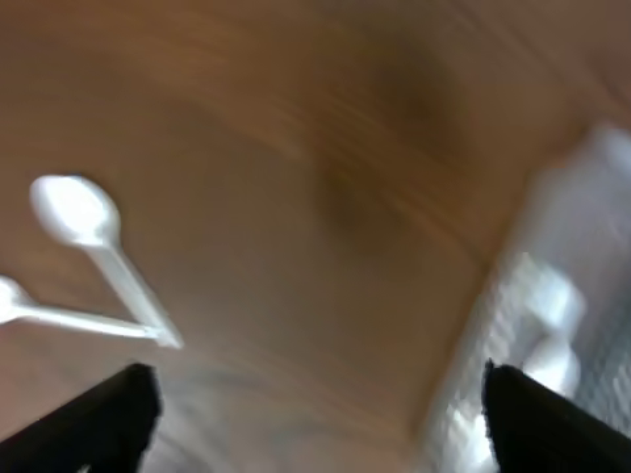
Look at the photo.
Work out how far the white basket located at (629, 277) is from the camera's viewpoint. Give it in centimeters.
Around 41.8 centimeters

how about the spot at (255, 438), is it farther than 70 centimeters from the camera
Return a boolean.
False

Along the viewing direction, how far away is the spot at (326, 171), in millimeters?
Around 395 millimeters

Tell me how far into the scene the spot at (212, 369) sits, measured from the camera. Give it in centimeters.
Around 36.1 centimeters

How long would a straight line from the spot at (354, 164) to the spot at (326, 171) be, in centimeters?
Around 2.7 centimeters

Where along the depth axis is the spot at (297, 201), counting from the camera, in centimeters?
Around 38.8 centimeters

